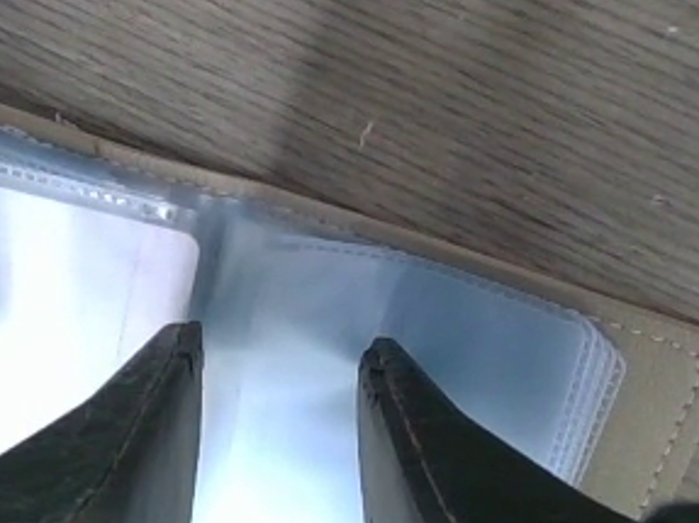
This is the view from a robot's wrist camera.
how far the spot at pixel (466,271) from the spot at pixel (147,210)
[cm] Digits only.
5
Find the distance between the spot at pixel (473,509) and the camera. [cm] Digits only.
8
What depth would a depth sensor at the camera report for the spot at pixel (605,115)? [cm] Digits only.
13
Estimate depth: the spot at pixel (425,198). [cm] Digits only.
15
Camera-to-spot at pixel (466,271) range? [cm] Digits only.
15
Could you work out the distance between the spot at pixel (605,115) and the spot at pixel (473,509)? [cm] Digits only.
7
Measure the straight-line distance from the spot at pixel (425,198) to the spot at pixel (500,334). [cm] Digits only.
2
